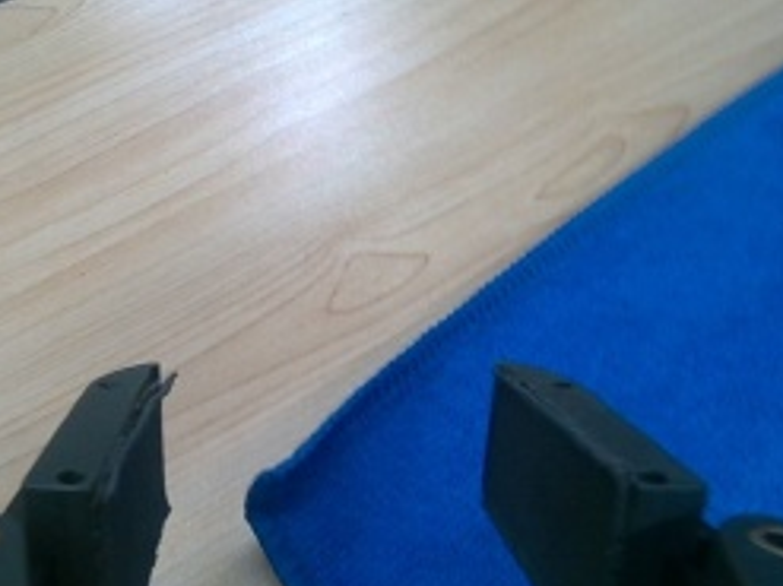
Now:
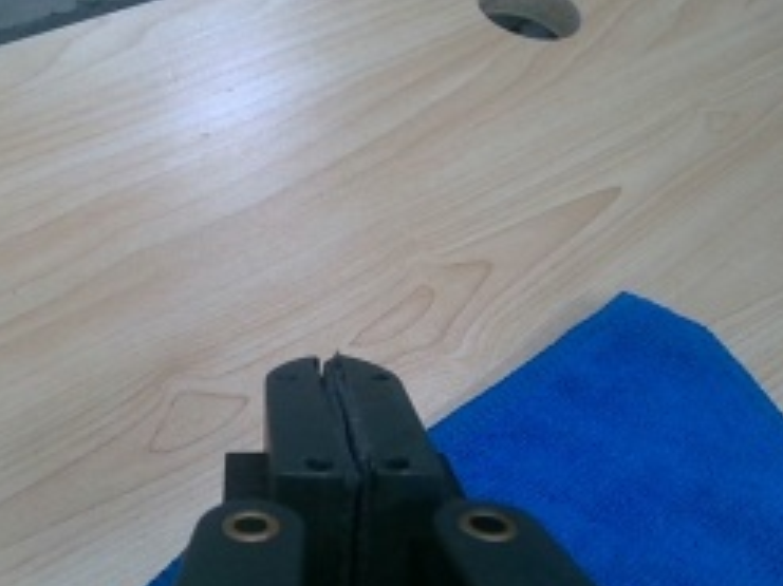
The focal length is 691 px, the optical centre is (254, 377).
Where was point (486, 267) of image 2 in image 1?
[683, 111]
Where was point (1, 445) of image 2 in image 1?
[171, 313]
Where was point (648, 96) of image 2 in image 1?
out of view
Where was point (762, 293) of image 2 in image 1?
out of view
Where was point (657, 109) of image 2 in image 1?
out of view
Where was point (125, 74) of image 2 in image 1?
out of view
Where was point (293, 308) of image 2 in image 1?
[466, 167]
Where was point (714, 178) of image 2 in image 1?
out of view
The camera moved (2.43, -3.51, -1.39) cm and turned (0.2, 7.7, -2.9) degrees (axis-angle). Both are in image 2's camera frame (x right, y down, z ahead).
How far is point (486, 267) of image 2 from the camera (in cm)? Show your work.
In image 1: (683, 111)
Lens distortion: small
With the camera's turn undone = (683, 111) rotated by (-0.2, -7.7, 2.9) degrees = (575, 151)
Parallax in y = 151 - 267 = -116 px
Pixels from centre = 151 - 377 = -226 px
Depth = (focal length × move down - pixels from centre × move ahead) / parallax = (691 × (-3.51) - (-226) × (-1.39)) / (-116) = (-2425.41 - 314.14) / (-116) = -2739.55 / (-116) = 23.6 cm
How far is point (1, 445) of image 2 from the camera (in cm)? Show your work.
In image 1: (171, 313)
Lens distortion: small
With the camera's turn undone = (171, 313) rotated by (-0.2, -7.7, 2.9) degrees = (78, 307)
Parallax in y = 307 - 445 = -138 px
Pixels from centre = 307 - 377 = -70 px
Depth = (focal length × move down - pixels from centre × move ahead) / parallax = (691 × (-3.51) - (-70) × (-1.39)) / (-138) = (-2425.41 - 97.3) / (-138) = -2522.71 / (-138) = 18.3 cm
